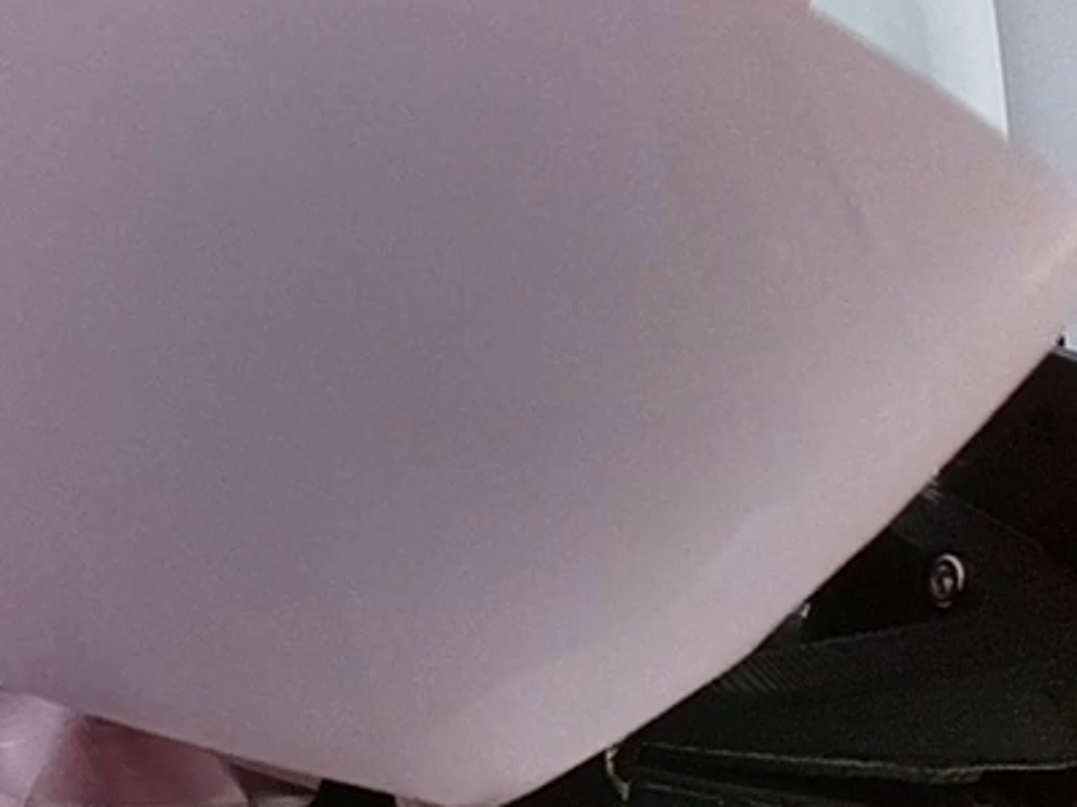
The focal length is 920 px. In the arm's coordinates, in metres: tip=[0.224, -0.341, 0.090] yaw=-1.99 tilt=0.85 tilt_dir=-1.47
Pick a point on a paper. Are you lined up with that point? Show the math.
Paper: at (268, 257)
Where the gripper would land if lowered straight down: (435, 759)
Offset right in the image ≈ -0.013 m
Offset up in the image ≈ 0.056 m
Image right, in the arm's axes = (cos(yaw), sin(yaw)) = (cos(-1.99), sin(-1.99)) = (-0.407, -0.913)
Image up, in the arm's axes = (-sin(yaw), cos(yaw)) = (0.913, -0.407)
Move = offset right × image right + offset up × image up = -0.013 × (-0.407, -0.913) + 0.056 × (0.913, -0.407) = (0.056, -0.011) m
Goal = tip + move = (0.224, -0.341) + (0.056, -0.011) = (0.280, -0.352) m
Distance to move = √(0.056² + (-0.011)²) = 0.057 m
Lined up (within 0.02 m)? 0.057 ≥ 0.02, so no
